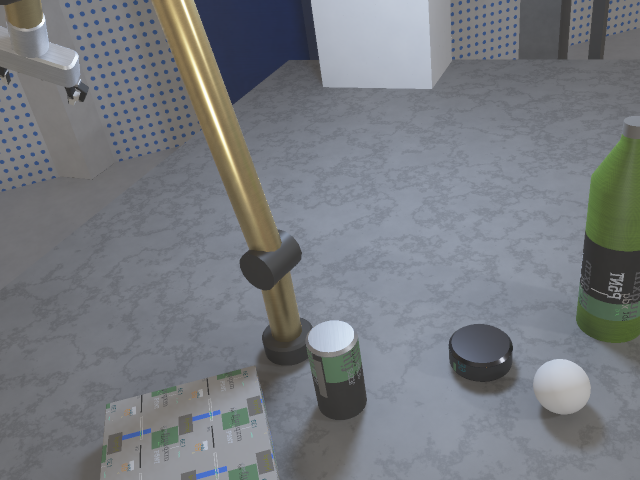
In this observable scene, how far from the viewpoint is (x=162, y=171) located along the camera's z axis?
1550 millimetres

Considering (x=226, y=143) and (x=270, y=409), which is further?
(x=270, y=409)

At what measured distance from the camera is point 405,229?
1188 mm

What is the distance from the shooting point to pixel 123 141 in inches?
126.15

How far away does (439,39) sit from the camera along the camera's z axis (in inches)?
69.42

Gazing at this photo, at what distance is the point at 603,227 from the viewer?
0.795 m

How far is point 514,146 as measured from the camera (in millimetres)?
1403

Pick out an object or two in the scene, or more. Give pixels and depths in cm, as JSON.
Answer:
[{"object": "ball", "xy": [561, 386], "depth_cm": 75.5}]

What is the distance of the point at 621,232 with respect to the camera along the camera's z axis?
0.783 m

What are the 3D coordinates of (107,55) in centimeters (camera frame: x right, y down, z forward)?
(-99.7, -86.6, 298.2)

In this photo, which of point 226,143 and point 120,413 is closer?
point 226,143

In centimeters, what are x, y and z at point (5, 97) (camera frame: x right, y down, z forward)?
(-145.3, -65.8, 293.5)

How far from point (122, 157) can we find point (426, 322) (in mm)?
2617

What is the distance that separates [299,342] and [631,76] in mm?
1234

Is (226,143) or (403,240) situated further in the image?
(403,240)

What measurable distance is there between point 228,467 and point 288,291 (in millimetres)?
252

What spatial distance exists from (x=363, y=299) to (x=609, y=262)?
0.378m

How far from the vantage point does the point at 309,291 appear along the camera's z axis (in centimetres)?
107.1
